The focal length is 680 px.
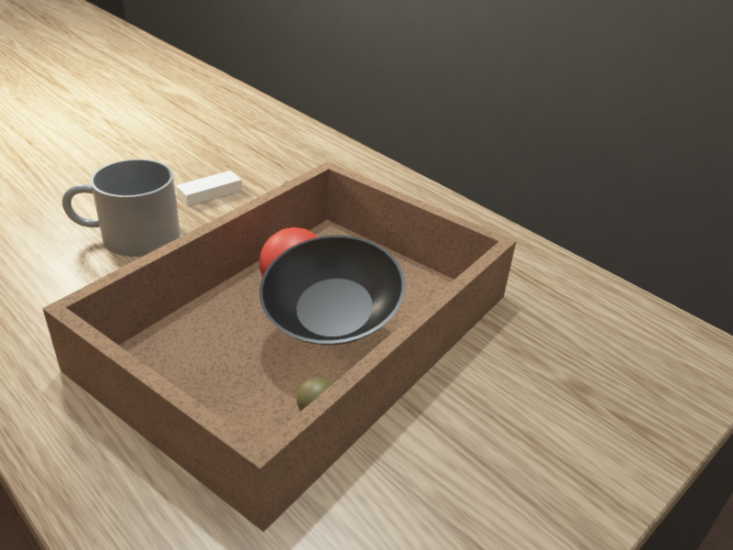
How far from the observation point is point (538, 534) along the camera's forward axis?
1.704 ft

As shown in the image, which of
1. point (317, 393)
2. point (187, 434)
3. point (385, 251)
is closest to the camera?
point (187, 434)

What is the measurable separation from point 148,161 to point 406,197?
0.307 m

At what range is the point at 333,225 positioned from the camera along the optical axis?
2.796 ft

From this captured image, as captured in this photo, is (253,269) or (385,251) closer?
(385,251)

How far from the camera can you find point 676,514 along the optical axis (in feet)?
3.844

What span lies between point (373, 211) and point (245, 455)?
0.400 m

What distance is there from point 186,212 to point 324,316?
1.004ft

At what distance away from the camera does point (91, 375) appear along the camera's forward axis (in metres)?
0.583

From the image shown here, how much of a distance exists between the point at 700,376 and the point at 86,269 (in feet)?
2.154

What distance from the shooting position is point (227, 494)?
51.7 cm

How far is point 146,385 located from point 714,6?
0.787 m

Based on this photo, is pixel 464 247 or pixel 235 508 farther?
pixel 464 247

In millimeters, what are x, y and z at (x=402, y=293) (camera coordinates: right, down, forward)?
(33, 17, 628)

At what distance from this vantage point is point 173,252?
2.179ft

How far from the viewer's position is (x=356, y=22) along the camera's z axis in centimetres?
128.5

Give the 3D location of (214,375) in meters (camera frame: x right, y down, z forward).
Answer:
(-0.141, 0.093, 0.630)

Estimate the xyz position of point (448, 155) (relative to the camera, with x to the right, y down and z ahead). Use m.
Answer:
(0.150, -0.219, 1.243)

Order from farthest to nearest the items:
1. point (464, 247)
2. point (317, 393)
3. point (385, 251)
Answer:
1. point (464, 247)
2. point (385, 251)
3. point (317, 393)

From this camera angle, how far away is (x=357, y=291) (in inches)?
26.51

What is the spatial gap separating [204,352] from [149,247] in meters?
0.186

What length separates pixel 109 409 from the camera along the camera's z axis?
592mm
